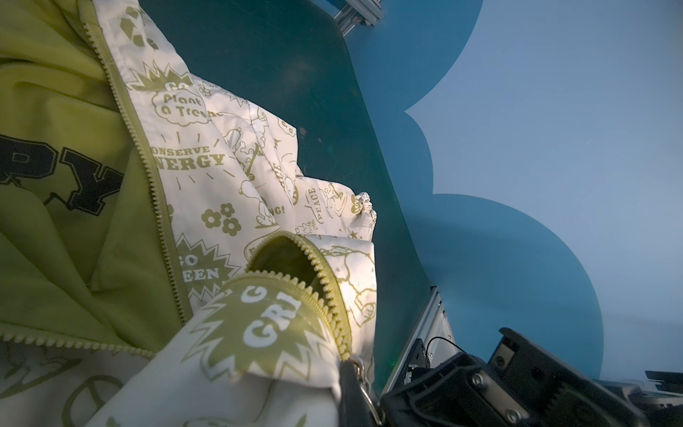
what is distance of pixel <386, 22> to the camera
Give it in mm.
516

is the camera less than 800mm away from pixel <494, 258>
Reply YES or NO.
YES

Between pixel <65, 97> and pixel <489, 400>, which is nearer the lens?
pixel <489, 400>

